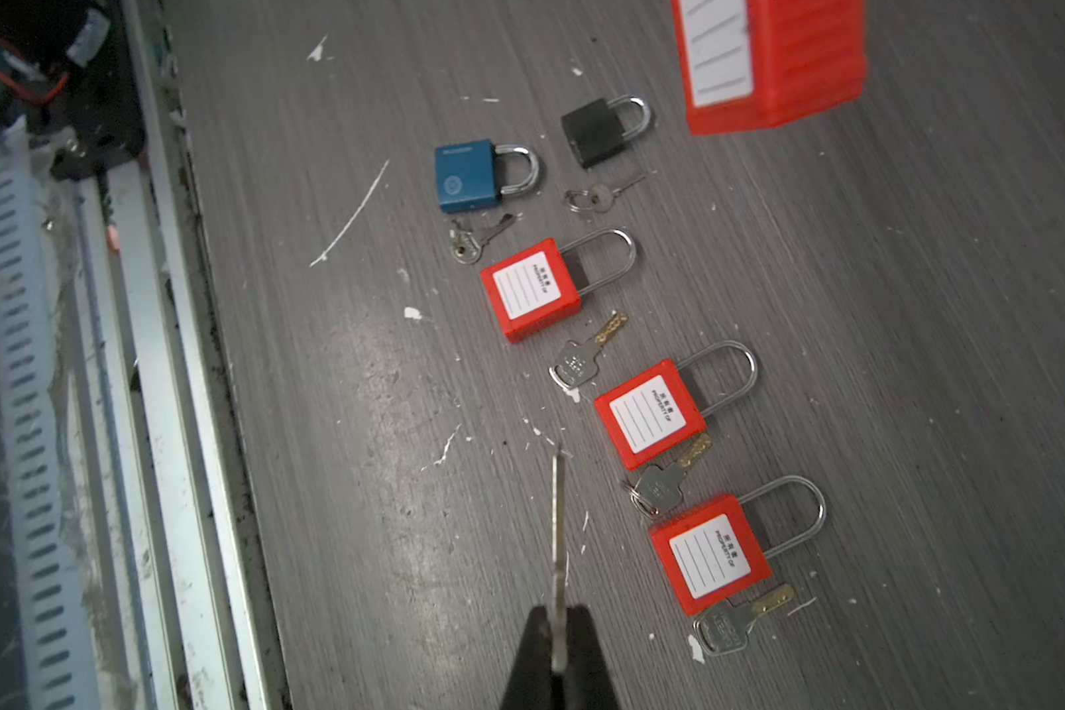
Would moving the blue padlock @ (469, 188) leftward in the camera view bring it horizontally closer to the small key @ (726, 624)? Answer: No
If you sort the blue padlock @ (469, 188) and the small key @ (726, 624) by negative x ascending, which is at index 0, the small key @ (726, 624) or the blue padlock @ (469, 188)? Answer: The small key
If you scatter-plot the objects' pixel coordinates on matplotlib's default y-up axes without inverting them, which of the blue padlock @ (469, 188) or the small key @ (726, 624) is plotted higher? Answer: The small key
